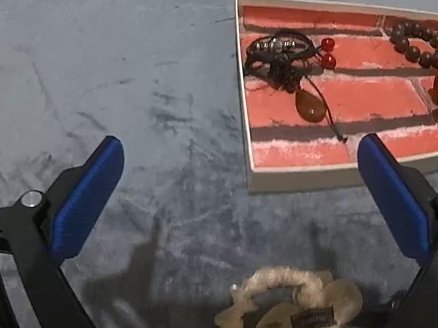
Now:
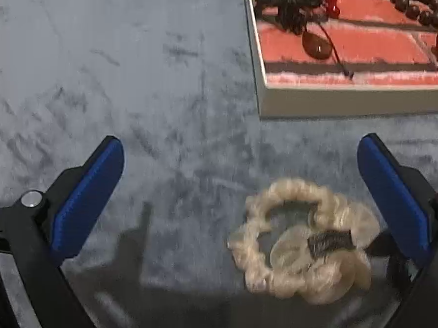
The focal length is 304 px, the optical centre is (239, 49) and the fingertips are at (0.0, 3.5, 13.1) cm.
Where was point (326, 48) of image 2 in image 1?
[320, 110]
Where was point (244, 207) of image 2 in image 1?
[229, 292]
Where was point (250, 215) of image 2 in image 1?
[234, 301]
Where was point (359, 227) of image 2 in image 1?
[342, 301]
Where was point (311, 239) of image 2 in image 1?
[294, 316]
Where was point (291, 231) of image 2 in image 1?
[274, 309]
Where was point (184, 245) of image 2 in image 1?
[173, 321]
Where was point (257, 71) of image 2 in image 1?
[246, 142]
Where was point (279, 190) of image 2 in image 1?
[262, 280]
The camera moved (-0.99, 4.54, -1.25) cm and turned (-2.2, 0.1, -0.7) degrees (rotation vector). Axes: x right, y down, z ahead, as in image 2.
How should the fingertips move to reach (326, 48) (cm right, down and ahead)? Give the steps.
In image 1: (320, 110)
Lens distortion: small
Without the rotation = (320, 110) rotated by (2.2, -0.1, 0.7) degrees = (318, 99)
Parallax in y = 99 − 48 = 51 px
Pixels from centre = 99 − 49 = 50 px
Depth = (focal length × move down − pixels from centre × move ahead) ÷ parallax = (304 × 4.54 − 50 × (-1.25)) ÷ 51 = (1380.16 − (-62.5)) ÷ 51 = 1442.66 ÷ 51 = 28.3 cm
Right of the camera ≈ 8.4 cm
Down from the camera ≈ -0.1 cm
Offset = (right, down, depth) − fingertips = (8.4, -0.1, 28.3) − (0.0, 3.5, 13.1) = (8.4, -3.6, 15.2) cm
Between the fingers? no
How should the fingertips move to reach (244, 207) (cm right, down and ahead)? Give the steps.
In image 1: (229, 292)
Lens distortion: too large to triangulate
Depth by eye ≈ 16.3 cm
Right of the camera ≈ 0.3 cm
Down from the camera ≈ 9.4 cm
Offset = (right, down, depth) − fingertips = (0.3, 9.4, 16.3) − (0.0, 3.5, 13.1) = (0.3, 5.9, 3.2) cm
Between the fingers? no
